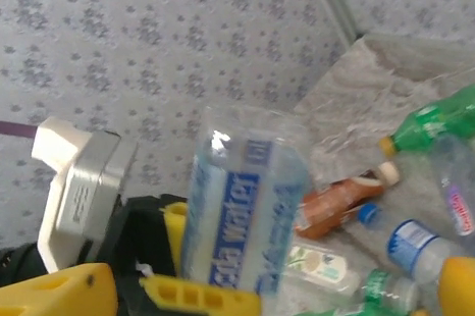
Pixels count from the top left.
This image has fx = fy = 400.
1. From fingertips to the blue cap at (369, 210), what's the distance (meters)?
The blue cap at (369, 210) sits 0.438 meters from the gripper's fingertips.
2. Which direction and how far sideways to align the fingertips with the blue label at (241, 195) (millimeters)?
The side-to-side move that centers the gripper on the blue label at (241, 195) is 16 millimeters to the left.
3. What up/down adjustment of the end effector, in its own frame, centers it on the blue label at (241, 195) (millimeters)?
The up/down offset of the blue label at (241, 195) from the tool axis, in the gripper's frame, is 41 millimeters down.
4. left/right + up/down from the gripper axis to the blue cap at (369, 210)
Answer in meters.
The sideways and vertical offset from the gripper's axis to the blue cap at (369, 210) is 0.124 meters to the right and 0.239 meters down.
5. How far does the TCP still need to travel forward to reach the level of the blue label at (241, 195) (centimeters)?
For the fingertips to be even with the blue label at (241, 195), the arm must advance 9.4 centimeters.
